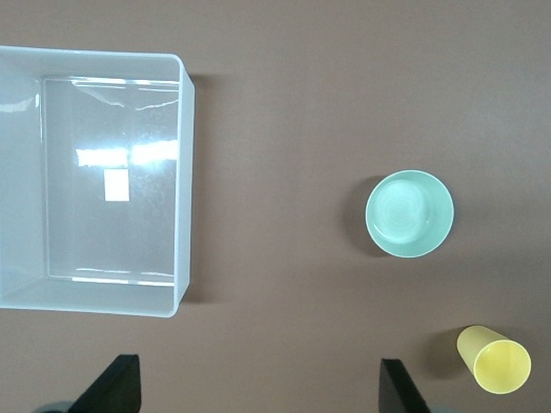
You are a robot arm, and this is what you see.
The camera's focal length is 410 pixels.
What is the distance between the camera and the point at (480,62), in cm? Maybe 57.4cm.
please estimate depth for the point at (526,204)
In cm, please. Around 58.6cm.
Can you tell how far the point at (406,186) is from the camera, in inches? 23.2in or so.
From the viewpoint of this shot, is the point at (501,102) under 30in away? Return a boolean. True
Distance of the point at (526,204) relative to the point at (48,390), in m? About 0.785m.
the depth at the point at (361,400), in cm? 61.7cm from the camera.
